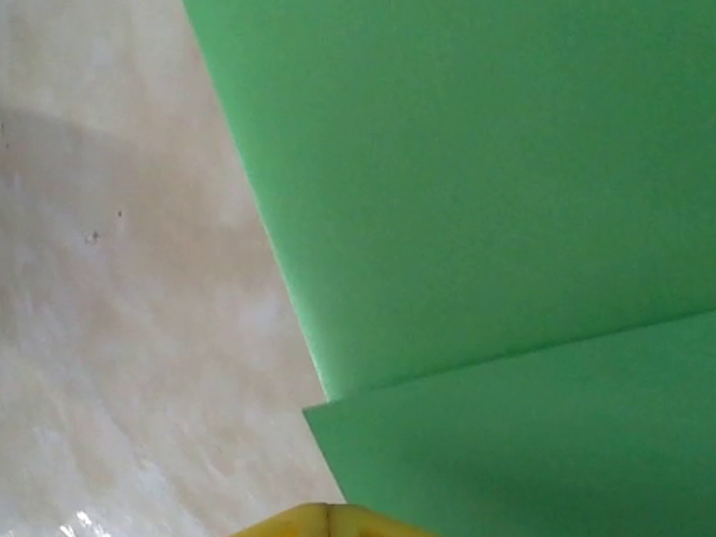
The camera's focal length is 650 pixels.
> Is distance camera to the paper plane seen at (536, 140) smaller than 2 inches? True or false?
False
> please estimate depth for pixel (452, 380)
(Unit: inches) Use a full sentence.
Seen from the camera, pixel (452, 380) lies at a depth of 5 inches.
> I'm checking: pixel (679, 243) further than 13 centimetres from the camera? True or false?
False
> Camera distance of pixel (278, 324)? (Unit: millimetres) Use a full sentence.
Pixel (278, 324) is at a depth of 143 millimetres.
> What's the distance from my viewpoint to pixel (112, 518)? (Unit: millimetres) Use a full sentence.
The camera sees pixel (112, 518) at a depth of 197 millimetres.
